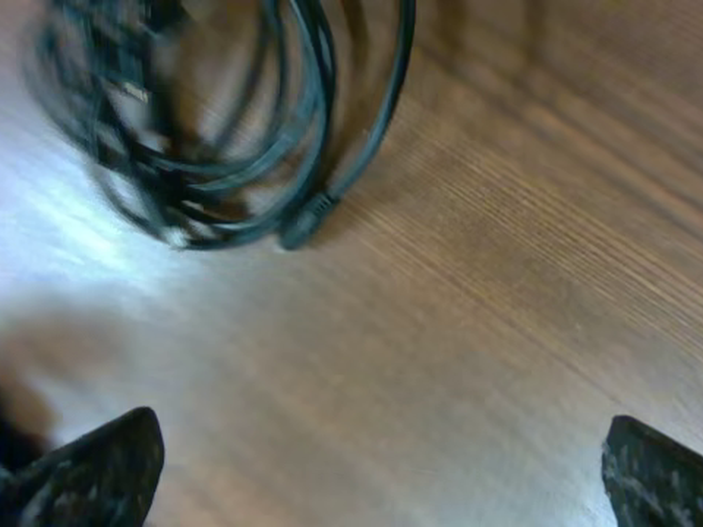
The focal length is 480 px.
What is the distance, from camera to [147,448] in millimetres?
91

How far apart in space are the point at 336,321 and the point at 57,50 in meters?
0.221

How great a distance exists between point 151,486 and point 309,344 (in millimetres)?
153

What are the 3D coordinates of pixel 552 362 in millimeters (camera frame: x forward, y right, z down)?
(200, 88, 43)

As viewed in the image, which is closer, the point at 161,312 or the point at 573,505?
the point at 573,505

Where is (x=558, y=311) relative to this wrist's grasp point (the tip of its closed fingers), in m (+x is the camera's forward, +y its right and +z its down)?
(0.101, 0.081, -0.014)

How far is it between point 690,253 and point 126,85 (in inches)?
11.00

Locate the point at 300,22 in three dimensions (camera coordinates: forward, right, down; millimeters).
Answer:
(211, -22, -106)

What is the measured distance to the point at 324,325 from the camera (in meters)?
0.239

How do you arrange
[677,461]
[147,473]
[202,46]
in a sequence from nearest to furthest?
1. [677,461]
2. [147,473]
3. [202,46]

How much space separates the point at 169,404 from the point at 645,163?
0.274 m

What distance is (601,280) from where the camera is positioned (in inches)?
7.41

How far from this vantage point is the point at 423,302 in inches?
8.60

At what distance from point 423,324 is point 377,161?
0.257 feet

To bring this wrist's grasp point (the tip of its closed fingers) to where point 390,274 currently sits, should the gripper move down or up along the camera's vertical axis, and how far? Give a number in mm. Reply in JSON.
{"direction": "up", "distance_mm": 29}

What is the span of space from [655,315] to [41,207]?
13.35 inches

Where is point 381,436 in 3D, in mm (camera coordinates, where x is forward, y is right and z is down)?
(235, 15, 86)

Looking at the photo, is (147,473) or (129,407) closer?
(147,473)

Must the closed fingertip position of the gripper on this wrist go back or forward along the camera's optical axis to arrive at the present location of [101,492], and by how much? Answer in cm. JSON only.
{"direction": "back", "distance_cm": 1.7}

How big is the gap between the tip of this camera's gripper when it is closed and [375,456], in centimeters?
15.6

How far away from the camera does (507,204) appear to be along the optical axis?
199mm

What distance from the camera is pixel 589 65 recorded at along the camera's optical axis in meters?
0.181

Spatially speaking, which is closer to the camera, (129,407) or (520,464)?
(520,464)

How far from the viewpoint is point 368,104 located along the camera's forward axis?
21.7 centimetres

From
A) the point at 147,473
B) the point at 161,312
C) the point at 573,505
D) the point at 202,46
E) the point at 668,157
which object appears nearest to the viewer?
the point at 147,473

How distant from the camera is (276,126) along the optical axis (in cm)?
23.5

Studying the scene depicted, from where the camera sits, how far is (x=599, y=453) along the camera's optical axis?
0.196 meters
